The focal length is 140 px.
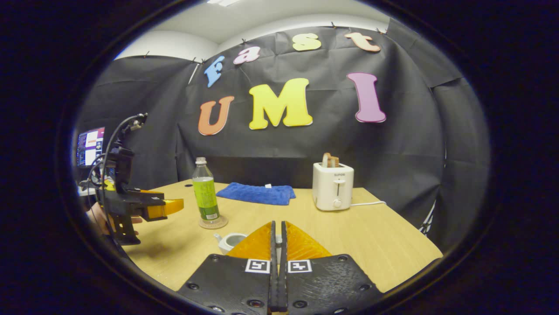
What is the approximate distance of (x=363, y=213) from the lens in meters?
0.380

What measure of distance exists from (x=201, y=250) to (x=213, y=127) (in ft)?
2.855

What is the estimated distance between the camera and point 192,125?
92.0 centimetres

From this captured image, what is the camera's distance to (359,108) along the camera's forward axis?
0.528 metres

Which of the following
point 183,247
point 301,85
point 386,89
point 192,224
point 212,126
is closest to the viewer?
point 183,247

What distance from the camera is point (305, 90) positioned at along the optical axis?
2.108 ft

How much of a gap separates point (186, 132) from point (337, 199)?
1168 millimetres

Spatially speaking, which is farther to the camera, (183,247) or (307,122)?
(307,122)

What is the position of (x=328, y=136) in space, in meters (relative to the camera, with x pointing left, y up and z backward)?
(-0.225, 0.134, -0.624)

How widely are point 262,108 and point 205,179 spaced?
592mm

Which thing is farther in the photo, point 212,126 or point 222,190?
point 212,126

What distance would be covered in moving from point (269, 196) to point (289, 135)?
1.158ft

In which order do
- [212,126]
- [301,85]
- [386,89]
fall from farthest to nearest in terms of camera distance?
1. [212,126]
2. [301,85]
3. [386,89]

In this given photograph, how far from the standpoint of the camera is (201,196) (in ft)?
0.987

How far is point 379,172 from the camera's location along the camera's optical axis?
1.840ft

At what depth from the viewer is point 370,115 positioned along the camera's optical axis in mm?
508

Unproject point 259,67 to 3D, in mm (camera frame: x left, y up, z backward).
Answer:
(151, 725, -735)

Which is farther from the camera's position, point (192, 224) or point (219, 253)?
point (192, 224)

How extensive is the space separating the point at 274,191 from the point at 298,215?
0.786 feet

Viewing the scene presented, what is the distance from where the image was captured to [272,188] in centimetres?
69.9

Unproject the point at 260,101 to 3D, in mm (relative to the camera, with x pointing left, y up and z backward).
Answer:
(123, 400, -743)

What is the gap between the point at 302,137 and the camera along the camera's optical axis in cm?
67.3

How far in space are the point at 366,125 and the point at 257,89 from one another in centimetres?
66.2
